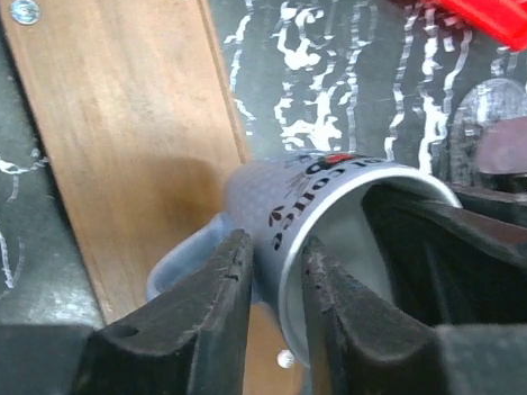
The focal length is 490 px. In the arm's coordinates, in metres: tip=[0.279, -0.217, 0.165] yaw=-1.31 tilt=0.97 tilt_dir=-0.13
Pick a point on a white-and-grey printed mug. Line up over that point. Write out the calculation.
White-and-grey printed mug: at (292, 195)
Going straight down, the gripper lands at: (163, 219)
Error right in the image ≈ 0.001 m
Error up in the image ≈ 0.016 m
Image right, in the arm's axes = (cos(yaw), sin(yaw)) = (cos(-1.31), sin(-1.31)) = (0.258, -0.966)
Image up, in the arm's axes = (-sin(yaw), cos(yaw)) = (0.966, 0.258)
Move = error right × image right + error up × image up = 0.001 × (0.258, -0.966) + 0.016 × (0.966, 0.258) = (0.016, 0.003) m
Goal = tip + move = (0.279, -0.217) + (0.016, 0.003) = (0.295, -0.214) m
Length of the move = √(0.016² + 0.003²) = 0.016 m
Already lined up (within 0.02 m)? 0.016 < 0.02, so yes
